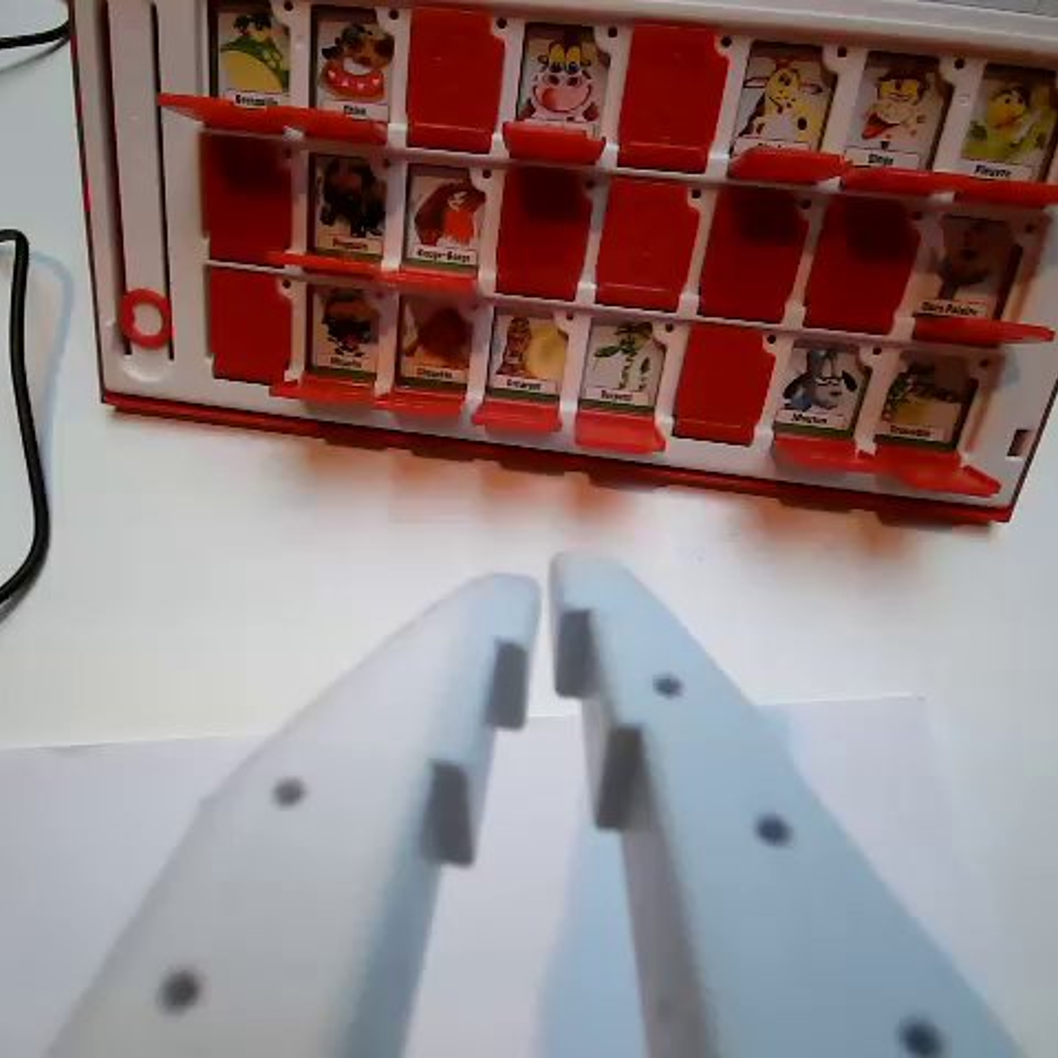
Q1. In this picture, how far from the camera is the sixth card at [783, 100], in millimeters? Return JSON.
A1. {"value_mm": 217}

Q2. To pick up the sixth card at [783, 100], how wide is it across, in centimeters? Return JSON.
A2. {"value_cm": 2.5}

